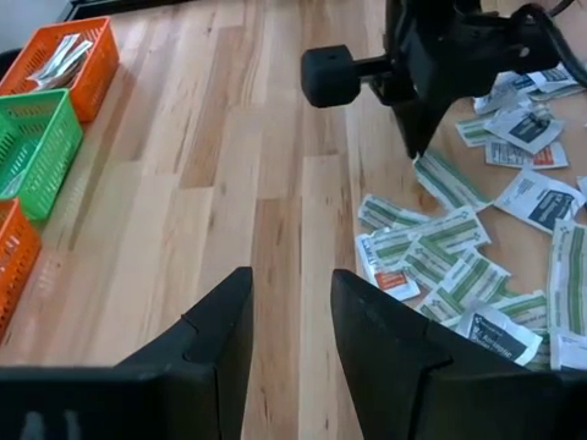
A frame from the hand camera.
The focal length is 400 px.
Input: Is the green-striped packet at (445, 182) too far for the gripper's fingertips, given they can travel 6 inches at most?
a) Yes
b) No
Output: a
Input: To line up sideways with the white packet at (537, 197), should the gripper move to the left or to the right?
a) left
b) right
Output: b
